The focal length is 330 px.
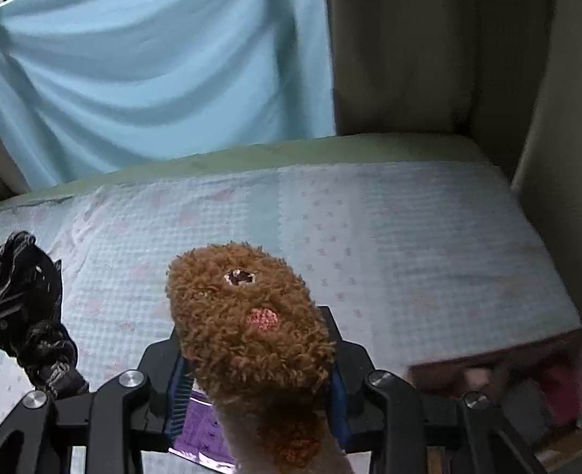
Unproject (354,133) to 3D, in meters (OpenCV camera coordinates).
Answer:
(0.194, -0.304, 0.943)

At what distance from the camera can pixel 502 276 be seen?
55.8 centimetres

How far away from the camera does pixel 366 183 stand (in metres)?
0.765

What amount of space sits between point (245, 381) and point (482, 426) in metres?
0.063

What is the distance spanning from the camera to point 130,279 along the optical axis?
65.6 cm

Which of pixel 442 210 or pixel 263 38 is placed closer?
pixel 442 210

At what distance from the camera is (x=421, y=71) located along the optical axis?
746mm

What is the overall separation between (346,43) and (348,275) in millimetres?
565

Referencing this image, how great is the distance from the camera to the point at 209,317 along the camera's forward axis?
0.091m

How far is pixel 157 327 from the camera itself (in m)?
0.577

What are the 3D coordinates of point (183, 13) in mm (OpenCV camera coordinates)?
(-311, -688, 812)

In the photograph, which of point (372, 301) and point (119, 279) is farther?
point (119, 279)

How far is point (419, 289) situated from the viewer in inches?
22.55

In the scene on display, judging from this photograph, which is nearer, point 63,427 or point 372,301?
point 63,427

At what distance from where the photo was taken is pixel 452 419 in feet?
0.228

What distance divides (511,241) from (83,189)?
1.195 metres

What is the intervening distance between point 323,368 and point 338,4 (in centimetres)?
82.1

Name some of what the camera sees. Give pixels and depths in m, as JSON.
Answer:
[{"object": "blue curtain", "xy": [156, 80], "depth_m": 0.966}]
